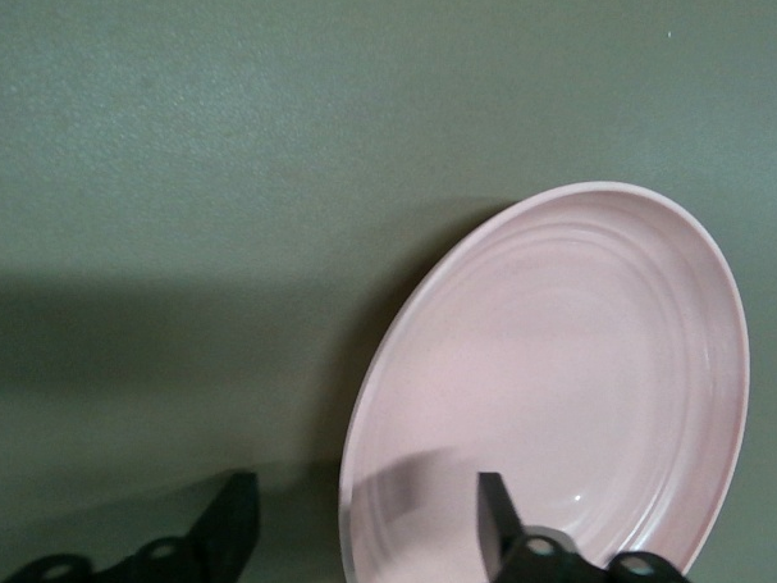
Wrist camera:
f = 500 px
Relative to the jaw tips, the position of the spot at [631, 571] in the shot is lower.
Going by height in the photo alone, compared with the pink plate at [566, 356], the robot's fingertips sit lower.
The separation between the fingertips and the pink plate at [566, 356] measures 9.7 cm.
